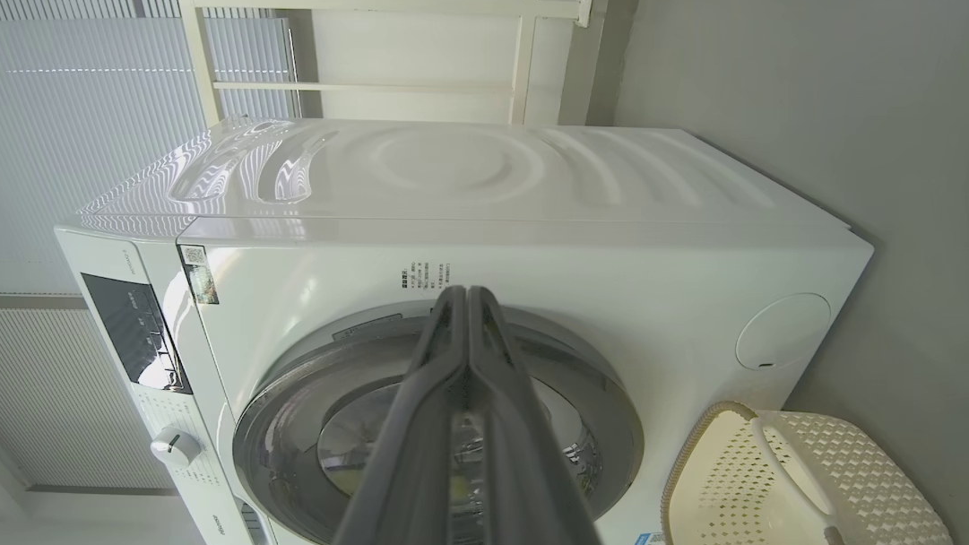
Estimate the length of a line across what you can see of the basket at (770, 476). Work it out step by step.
True span ≈ 22.2 cm
Opposite edges: (670, 476), (905, 476)
Apparent span = 905 - 670 = 235 px
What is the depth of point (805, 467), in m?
0.354
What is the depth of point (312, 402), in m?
0.421
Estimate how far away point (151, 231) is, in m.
0.380
